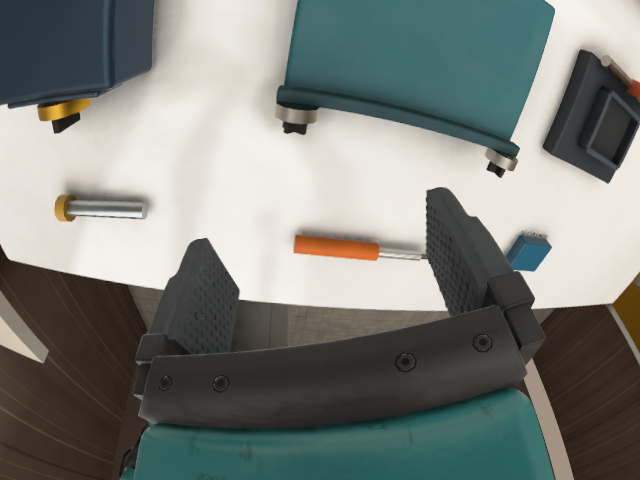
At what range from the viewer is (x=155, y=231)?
268mm

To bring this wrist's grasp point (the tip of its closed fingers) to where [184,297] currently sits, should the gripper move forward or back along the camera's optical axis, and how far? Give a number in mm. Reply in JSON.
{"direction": "back", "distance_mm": 32}

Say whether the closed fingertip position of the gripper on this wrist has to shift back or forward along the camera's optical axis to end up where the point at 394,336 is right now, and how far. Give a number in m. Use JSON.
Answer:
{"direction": "back", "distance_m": 0.068}

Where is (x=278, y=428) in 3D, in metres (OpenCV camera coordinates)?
(-0.009, 0.041, 0.055)

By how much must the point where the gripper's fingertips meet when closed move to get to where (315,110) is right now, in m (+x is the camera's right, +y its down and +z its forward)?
(-0.003, -0.075, 0.024)

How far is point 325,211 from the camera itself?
0.26 meters

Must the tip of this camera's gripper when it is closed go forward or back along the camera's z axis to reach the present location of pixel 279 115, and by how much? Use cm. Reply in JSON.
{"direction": "forward", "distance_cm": 2.5}

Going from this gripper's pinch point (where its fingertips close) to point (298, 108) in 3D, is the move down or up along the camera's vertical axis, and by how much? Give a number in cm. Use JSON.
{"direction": "up", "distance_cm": 7.5}

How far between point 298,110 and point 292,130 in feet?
0.06

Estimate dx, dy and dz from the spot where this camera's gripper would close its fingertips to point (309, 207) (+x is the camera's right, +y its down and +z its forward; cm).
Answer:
(-1.0, -3.1, 12.9)

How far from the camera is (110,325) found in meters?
1.32

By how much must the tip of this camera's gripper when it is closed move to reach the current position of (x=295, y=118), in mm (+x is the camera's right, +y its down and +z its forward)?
(-14, -70, 22)

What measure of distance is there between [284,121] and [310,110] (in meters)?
0.02

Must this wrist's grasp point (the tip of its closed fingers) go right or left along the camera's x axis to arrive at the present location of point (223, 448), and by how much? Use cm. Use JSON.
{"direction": "left", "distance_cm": 2.1}

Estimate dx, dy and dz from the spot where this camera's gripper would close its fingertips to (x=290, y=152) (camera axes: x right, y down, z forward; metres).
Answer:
(-0.024, -0.071, 0.094)

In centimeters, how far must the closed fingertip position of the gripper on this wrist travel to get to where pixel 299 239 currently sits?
13.8

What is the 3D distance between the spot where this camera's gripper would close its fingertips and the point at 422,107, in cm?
11.6

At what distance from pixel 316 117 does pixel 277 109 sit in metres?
0.02

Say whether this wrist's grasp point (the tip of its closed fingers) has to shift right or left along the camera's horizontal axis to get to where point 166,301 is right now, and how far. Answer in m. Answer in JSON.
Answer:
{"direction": "left", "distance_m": 0.057}

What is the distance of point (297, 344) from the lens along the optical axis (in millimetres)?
2002
